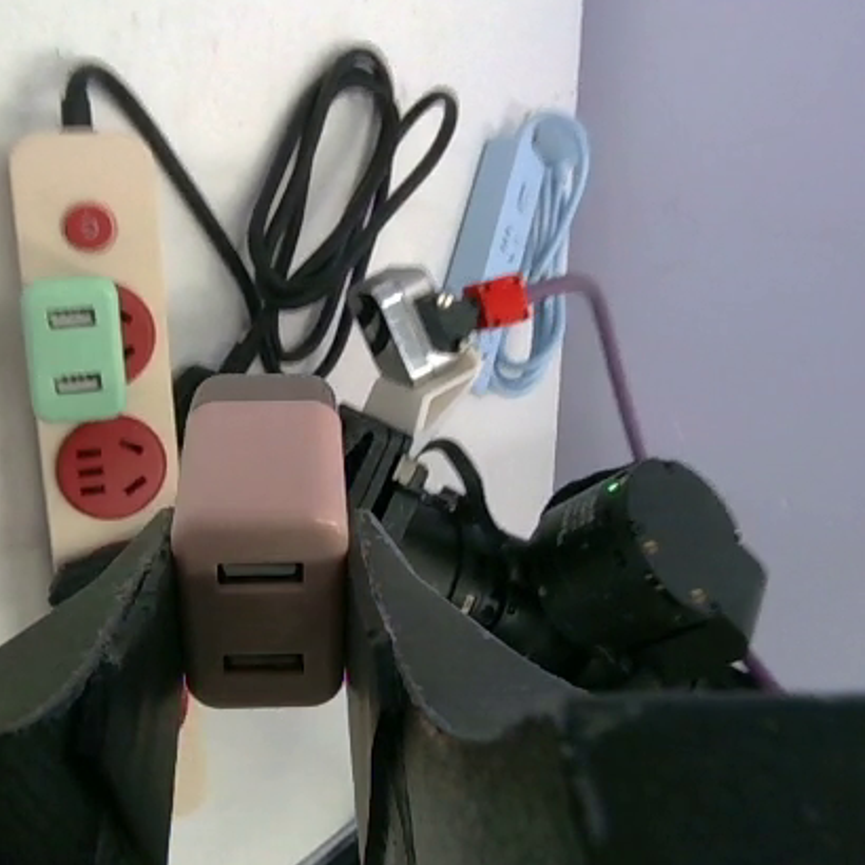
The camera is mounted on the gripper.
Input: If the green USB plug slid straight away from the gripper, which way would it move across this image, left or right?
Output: left
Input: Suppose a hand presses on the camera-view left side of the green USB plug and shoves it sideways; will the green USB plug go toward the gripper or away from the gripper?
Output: toward the gripper
